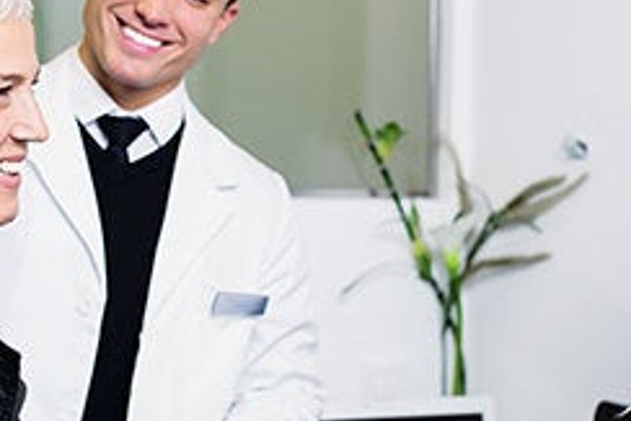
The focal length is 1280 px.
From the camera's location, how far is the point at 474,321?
2.92m

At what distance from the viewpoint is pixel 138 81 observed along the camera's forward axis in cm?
205

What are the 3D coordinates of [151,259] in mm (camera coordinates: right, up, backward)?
(-270, -81, -2091)

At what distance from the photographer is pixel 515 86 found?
9.02ft

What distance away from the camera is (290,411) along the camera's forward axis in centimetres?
205

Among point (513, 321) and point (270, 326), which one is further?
point (513, 321)

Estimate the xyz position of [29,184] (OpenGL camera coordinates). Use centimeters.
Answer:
(-46, 4, -204)

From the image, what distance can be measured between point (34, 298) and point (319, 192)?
1.08m

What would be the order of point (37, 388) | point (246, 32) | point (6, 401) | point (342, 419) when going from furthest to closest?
point (246, 32) → point (342, 419) → point (37, 388) → point (6, 401)

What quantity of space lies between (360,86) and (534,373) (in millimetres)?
796

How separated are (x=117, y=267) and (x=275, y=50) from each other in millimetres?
1049

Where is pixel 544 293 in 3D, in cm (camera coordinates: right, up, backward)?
(47, -17, -264)

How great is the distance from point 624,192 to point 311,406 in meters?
0.73

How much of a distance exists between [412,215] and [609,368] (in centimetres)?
61

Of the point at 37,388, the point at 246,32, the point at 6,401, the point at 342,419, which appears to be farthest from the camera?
the point at 246,32

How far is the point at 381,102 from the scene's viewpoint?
9.88 feet

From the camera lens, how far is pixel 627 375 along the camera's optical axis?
2.40 meters

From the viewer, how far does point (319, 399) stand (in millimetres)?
2149

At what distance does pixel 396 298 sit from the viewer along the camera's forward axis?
289 cm

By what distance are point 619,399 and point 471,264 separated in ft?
1.71

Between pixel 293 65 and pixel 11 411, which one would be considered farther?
pixel 293 65

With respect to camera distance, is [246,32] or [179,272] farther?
[246,32]

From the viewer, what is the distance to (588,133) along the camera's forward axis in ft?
8.17
